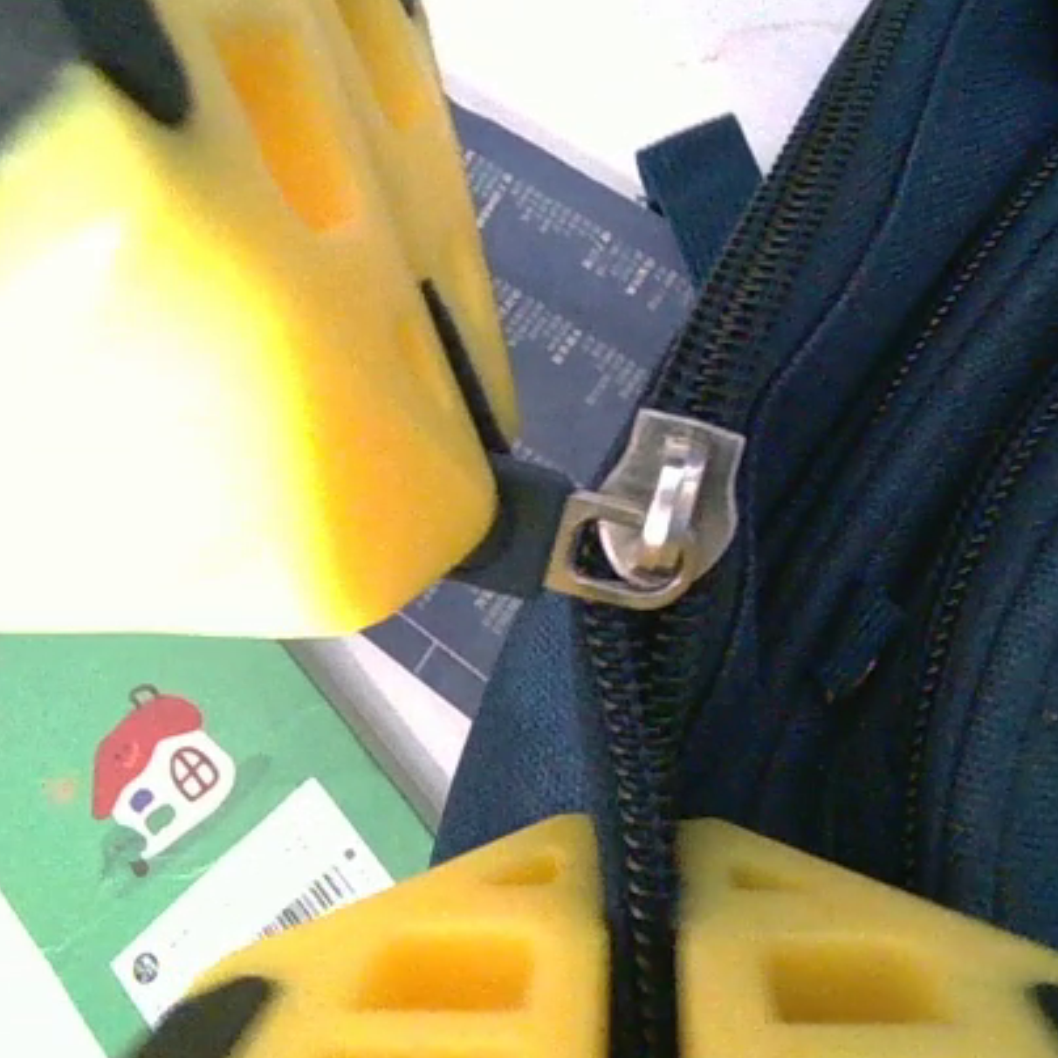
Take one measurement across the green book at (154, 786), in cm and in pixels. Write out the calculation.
Physical span ≈ 9.1 cm
Edge pixels: (0, 886), (310, 686)
Apparent span = √((310 − 0)² + (886 − 686)²) = 369 px
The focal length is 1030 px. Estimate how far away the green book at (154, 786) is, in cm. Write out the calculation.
Distance from the camera = focal length × physical span ÷ apparent span = 1030 × 9.1 ÷ 369 = 25.4 cm
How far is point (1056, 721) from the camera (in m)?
0.10
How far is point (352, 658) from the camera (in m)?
0.26
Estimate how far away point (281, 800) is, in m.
0.24
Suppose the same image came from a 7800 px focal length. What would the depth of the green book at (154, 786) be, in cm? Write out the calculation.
Distance from the camera = focal length × physical span ÷ apparent span = 7800 × 9.1 ÷ 369 = 192.4 cm
